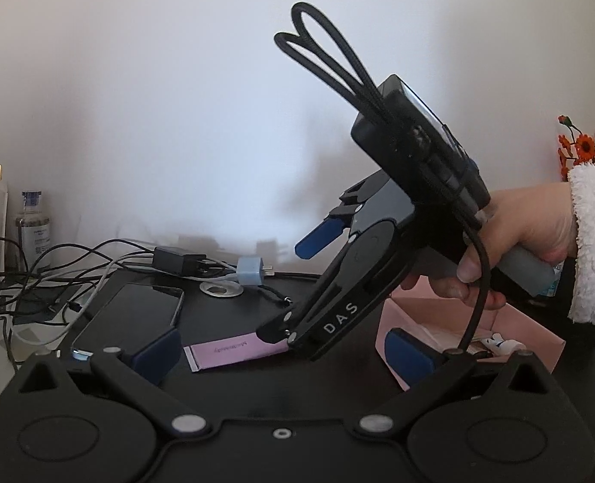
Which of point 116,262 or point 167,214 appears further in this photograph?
point 167,214

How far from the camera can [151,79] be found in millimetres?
432

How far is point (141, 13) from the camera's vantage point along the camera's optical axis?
39.5cm

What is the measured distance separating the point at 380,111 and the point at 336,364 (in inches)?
9.03

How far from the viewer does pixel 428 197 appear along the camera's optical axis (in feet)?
0.519

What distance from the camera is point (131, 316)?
10.87 inches

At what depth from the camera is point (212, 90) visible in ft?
1.515

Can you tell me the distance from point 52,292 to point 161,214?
0.217 m

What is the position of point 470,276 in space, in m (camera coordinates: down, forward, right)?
(0.021, 0.185, 0.112)

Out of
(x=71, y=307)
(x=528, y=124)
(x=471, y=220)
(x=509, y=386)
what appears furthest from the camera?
(x=528, y=124)

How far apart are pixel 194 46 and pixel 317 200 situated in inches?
13.32

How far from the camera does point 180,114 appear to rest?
0.458 m

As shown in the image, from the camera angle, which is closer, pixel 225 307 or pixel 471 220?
pixel 471 220

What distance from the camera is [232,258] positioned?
529 mm

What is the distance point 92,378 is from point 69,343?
0.203 m

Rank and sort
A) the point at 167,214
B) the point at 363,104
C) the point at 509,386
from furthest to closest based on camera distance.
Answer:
1. the point at 167,214
2. the point at 363,104
3. the point at 509,386

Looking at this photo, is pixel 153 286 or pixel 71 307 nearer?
pixel 71 307

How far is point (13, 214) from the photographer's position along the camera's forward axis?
0.404 metres

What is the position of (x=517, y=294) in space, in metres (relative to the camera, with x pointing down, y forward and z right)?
(0.037, 0.194, 0.163)

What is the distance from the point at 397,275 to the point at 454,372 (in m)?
0.101

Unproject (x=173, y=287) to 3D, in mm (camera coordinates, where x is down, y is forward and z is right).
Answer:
(59, 395, -162)

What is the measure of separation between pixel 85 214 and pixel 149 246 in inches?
5.10

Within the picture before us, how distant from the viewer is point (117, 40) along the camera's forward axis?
15.66 inches
